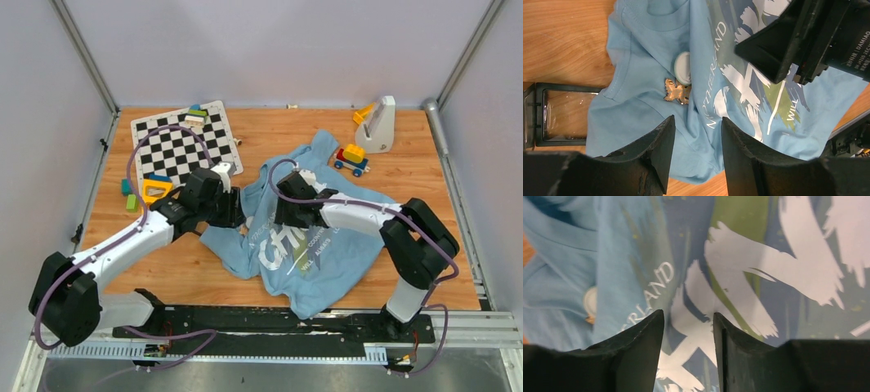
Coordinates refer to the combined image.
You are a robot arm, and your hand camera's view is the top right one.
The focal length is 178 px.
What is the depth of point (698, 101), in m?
0.23
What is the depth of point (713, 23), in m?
0.23
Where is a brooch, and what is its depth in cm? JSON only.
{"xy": [677, 91], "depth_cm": 23.5}
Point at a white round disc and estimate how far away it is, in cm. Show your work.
Position in the image: (683, 67)
Edge pixels: (681, 52), (682, 84)
Apparent span = √((682 - 681)² + (84 - 52)²) = 32 px
Real span ≈ 3.9 cm
Distance from the camera = focal length × real span / apparent span = 178 × 3.9 / 32 = 21.7 cm
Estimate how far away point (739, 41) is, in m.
0.25
